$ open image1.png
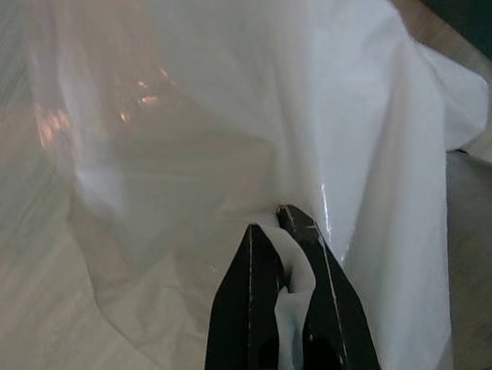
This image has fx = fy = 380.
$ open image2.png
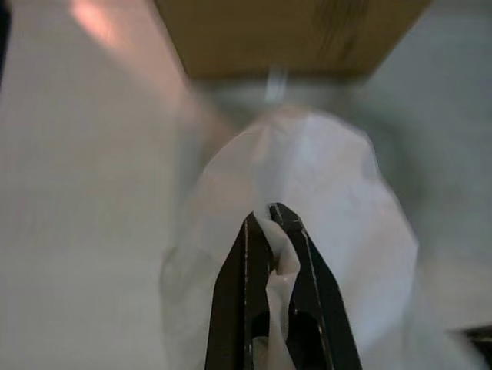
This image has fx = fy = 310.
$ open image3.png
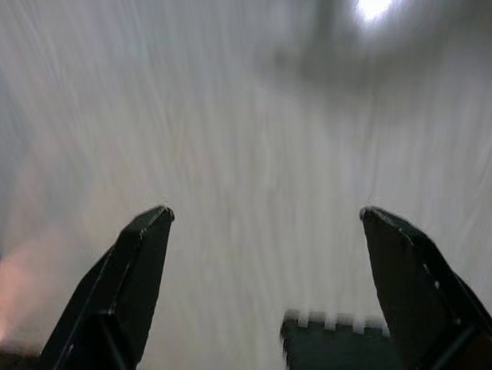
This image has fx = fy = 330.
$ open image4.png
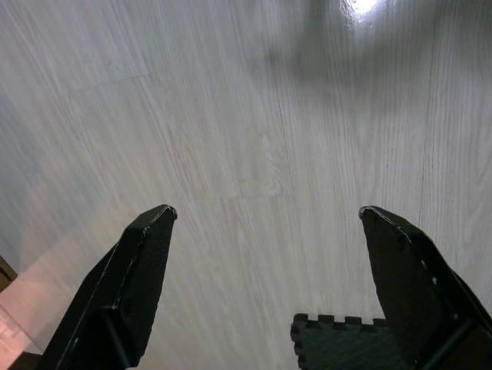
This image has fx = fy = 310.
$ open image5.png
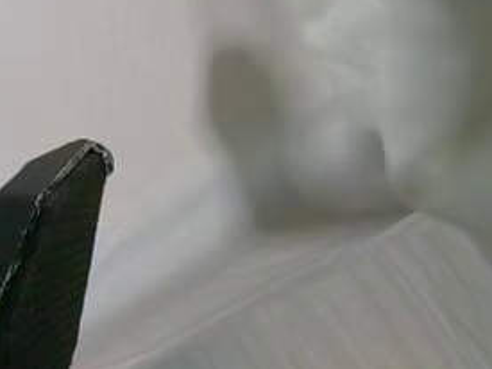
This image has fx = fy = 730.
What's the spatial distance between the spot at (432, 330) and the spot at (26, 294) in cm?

Around 68.1 cm.

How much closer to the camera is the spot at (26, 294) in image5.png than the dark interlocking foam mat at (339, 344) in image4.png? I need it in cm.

58.7 cm.

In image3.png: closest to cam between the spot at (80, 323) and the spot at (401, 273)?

The spot at (80, 323).

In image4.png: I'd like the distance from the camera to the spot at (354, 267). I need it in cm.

Around 54.6 cm.

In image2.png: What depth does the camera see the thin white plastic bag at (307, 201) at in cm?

Around 14.3 cm.

